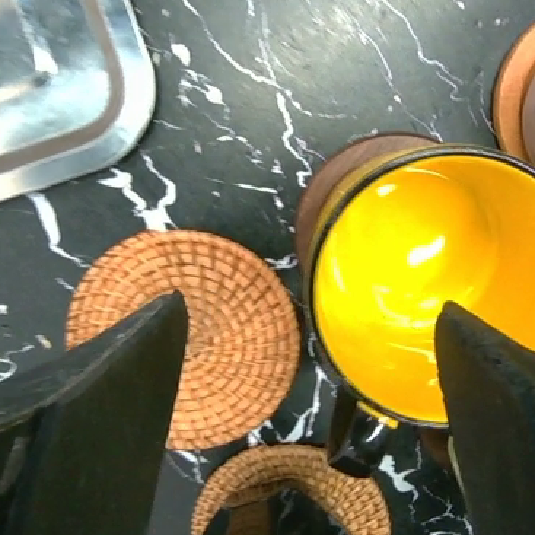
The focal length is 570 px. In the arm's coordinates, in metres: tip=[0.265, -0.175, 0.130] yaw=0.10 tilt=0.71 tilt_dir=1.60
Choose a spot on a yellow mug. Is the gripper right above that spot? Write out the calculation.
Yellow mug: at (427, 226)
Where the gripper would land: (304, 287)
Gap right in the picture: about 0.056 m
Gap up in the picture: about 0.006 m
Picture right, in the arm's axes = (cos(yaw), sin(yaw)) = (cos(0.10), sin(0.10)) = (0.995, 0.100)
Picture up, in the arm's axes = (-sin(yaw), cos(yaw)) = (-0.100, 0.995)
Move = gap right * picture right + gap up * picture up = 0.056 * (0.995, 0.100) + 0.006 * (-0.100, 0.995) = (0.055, 0.012) m
Goal = tip + move = (0.265, -0.175) + (0.055, 0.012) = (0.320, -0.163) m
Distance to move = sqrt(0.055^2 + 0.012^2) = 0.056 m
Lined up (within 0.02 m)? 0.056 >= 0.02, so no
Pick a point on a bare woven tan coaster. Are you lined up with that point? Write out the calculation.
Bare woven tan coaster: at (242, 349)
Where the gripper would land: (304, 287)
Gap right in the picture: about -0.025 m
Gap up in the picture: about -0.052 m
Picture right, in the arm's axes = (cos(yaw), sin(yaw)) = (cos(0.10), sin(0.10)) = (0.995, 0.100)
Picture up, in the arm's axes = (-sin(yaw), cos(yaw)) = (-0.100, 0.995)
Move = gap right * picture right + gap up * picture up = -0.025 * (0.995, 0.100) + (-0.052) * (-0.100, 0.995) = (-0.020, -0.054) m
Goal = tip + move = (0.265, -0.175) + (-0.020, -0.054) = (0.245, -0.229) m
Distance to move = sqrt((-0.020)^2 + (-0.054)^2) = 0.058 m
Lined up (within 0.02 m)? 0.058 >= 0.02, so no
